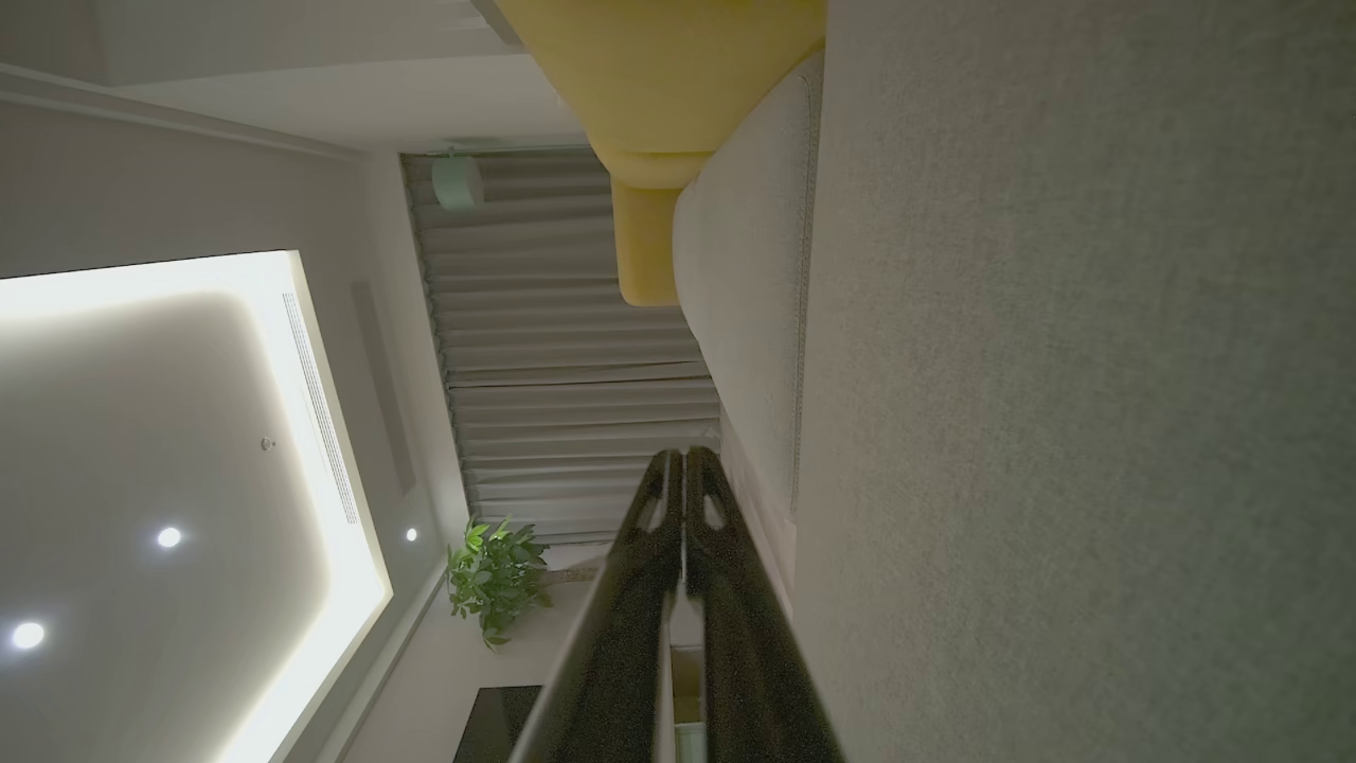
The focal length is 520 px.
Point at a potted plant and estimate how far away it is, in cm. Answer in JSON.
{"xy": [496, 568], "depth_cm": 347.6}
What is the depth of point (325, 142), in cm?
281.4
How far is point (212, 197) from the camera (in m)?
2.23
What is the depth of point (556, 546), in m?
4.39
